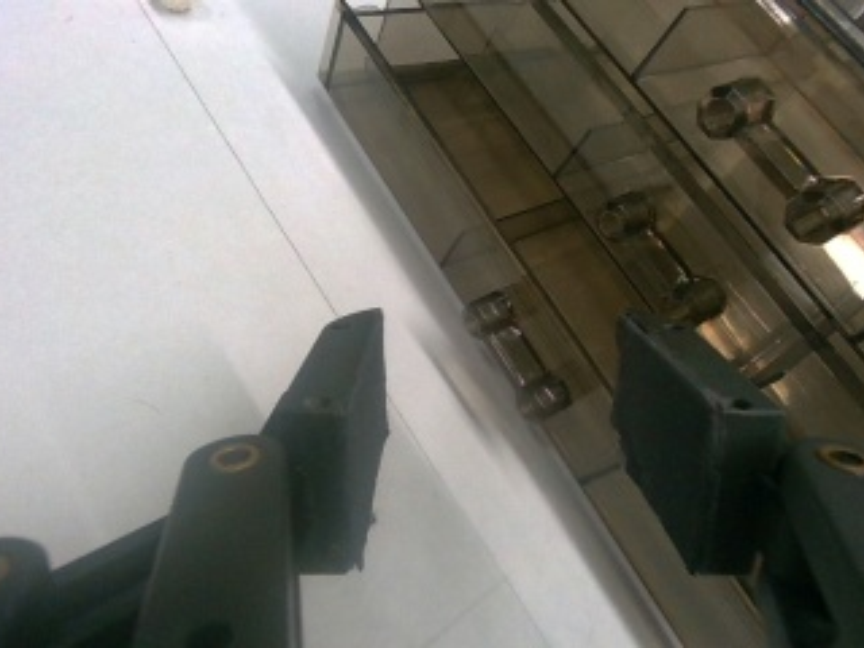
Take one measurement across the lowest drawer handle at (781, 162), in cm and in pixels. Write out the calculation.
Physical size ≈ 3.5 cm
Opposite edges: (713, 88), (845, 231)
Size in the image = √((845 - 713)² + (231 - 88)²) = 195 px
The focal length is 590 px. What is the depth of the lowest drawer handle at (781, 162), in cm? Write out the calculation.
Distance from the camera = focal length · physical size / size in the image = 590 · 3.5 / 195 = 10.6 cm
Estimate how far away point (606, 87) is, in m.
0.14
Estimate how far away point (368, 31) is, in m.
0.17
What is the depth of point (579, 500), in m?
0.16
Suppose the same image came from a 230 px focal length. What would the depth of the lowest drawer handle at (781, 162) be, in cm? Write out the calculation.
Distance from the camera = focal length · physical size / size in the image = 230 · 3.5 / 195 = 4.1 cm
